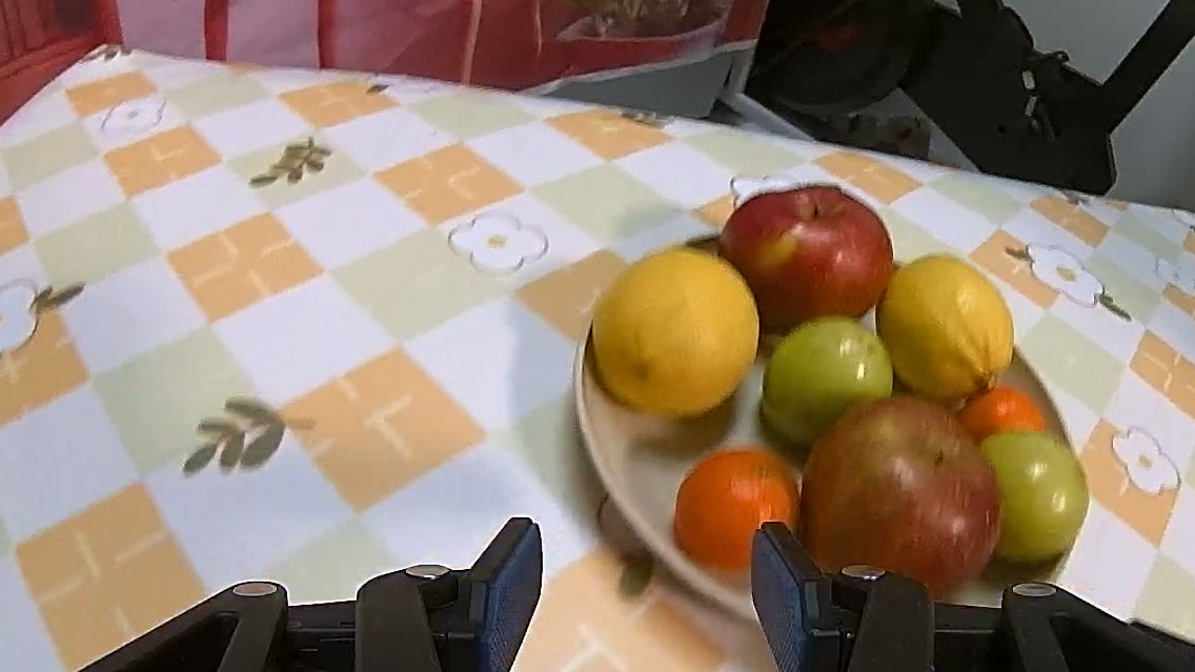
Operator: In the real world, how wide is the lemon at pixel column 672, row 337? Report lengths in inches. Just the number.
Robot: 2.2
